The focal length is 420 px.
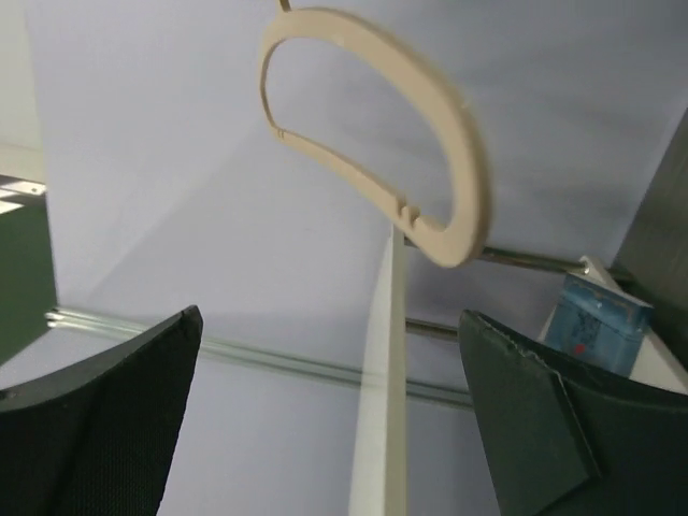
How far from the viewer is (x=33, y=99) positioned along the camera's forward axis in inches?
26.00

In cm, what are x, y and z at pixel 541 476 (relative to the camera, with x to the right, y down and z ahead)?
(4.2, 4.7, 9.0)

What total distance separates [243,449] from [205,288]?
28.8 cm

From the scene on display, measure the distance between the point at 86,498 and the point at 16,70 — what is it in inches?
38.29

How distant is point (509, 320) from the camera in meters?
0.722

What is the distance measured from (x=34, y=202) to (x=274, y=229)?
1.671 feet

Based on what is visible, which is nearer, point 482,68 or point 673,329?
point 673,329

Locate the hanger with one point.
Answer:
(463,173)

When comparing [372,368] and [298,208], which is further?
[298,208]

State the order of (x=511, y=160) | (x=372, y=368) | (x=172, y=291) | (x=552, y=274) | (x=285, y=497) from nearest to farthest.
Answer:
(x=372, y=368)
(x=285, y=497)
(x=511, y=160)
(x=552, y=274)
(x=172, y=291)

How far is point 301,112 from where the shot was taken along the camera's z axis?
620 millimetres

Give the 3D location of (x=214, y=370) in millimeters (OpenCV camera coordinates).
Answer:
(-238, 200, 768)

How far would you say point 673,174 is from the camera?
0.553 metres

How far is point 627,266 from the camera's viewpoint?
1.999ft

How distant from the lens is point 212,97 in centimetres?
62.5

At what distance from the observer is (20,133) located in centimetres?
82.6

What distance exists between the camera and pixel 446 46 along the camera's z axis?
0.564 meters

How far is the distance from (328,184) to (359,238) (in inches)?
3.95
